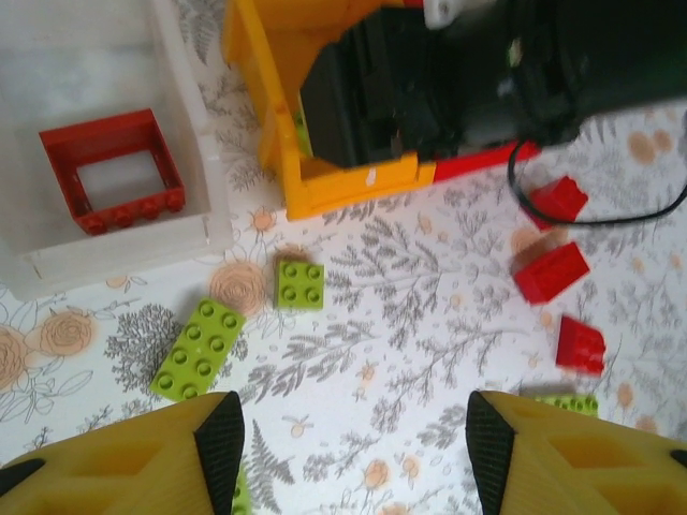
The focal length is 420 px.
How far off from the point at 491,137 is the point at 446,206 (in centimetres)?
18.2

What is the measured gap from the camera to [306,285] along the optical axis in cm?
28.8

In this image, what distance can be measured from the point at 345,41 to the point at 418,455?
276mm

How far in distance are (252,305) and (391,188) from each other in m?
0.132

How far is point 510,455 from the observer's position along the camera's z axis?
0.230ft

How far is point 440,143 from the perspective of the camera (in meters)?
0.188

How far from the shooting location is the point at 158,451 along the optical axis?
0.221 feet

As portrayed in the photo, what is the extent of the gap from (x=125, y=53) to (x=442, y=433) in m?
0.369

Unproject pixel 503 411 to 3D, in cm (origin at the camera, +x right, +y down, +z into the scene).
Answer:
(2.9, 2.8, 7.7)

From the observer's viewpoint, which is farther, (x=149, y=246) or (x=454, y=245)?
(x=454, y=245)

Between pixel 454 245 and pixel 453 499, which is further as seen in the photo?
pixel 454 245

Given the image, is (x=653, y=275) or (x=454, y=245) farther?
(x=653, y=275)

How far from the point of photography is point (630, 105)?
13.8 cm

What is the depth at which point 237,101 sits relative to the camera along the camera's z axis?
1.057 feet

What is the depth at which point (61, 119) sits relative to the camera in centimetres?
27.8

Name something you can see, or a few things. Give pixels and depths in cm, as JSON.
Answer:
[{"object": "white bin", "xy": [107, 252], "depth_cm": 23.4}, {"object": "longer green brick", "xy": [199, 349], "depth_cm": 25.7}, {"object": "small green brick", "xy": [301, 284], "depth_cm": 28.7}, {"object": "bare counter", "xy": [429, 322], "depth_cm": 33.4}]

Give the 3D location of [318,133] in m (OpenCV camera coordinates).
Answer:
(-0.015, -0.066, 0.220)

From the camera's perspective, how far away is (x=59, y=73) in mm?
284
